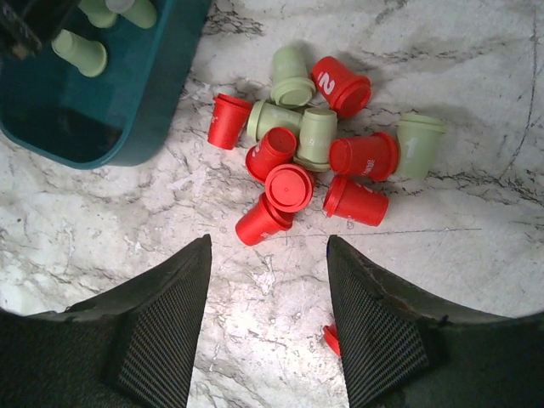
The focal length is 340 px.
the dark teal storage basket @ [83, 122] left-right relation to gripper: Left.
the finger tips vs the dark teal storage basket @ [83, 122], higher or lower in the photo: Lower.
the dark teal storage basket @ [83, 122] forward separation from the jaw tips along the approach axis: 8.3 inches.
